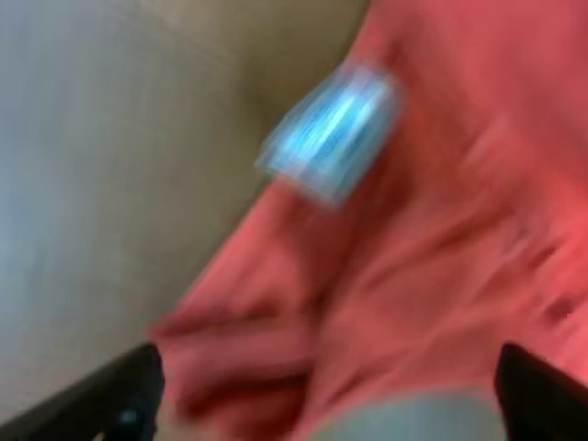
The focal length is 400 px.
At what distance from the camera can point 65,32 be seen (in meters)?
0.11

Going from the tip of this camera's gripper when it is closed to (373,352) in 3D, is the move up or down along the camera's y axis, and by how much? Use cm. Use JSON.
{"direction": "down", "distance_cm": 2.2}

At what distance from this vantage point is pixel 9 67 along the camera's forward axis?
0.354 feet

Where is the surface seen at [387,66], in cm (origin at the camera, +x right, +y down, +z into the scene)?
(3.0, -4.9, 12.3)

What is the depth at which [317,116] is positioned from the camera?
0.408 ft

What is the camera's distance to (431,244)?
0.15m

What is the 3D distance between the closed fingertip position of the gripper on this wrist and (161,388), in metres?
0.04

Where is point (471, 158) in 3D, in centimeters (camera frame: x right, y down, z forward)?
(6.6, -2.3, 14.2)

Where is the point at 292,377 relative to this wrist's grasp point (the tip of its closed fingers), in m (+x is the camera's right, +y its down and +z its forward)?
(-0.009, 0.031, 0.071)

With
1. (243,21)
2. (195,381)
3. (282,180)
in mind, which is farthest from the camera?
(195,381)

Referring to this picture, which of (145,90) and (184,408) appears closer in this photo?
(145,90)

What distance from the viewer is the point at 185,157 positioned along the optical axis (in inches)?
4.92

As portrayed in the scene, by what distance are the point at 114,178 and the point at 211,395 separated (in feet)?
0.30

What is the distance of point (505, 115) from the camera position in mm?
138

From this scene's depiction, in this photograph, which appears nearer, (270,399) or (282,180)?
(282,180)

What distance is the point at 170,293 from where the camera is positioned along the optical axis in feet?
0.47

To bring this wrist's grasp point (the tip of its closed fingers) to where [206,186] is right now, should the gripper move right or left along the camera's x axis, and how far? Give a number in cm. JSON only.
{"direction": "left", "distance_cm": 3.6}

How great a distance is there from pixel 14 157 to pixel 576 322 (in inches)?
9.48

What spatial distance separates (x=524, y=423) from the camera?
0.256 ft

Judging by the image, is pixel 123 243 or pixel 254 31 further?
pixel 123 243

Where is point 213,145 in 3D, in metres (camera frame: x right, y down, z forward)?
(-0.024, -0.023, 0.125)

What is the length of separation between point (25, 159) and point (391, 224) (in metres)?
0.12

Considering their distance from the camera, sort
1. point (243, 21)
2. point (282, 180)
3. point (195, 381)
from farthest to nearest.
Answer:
point (195, 381) → point (282, 180) → point (243, 21)

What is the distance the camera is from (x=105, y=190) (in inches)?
4.92

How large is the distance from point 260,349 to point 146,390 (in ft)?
0.23

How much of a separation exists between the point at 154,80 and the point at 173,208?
3.9 cm

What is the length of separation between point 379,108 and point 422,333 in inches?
3.91
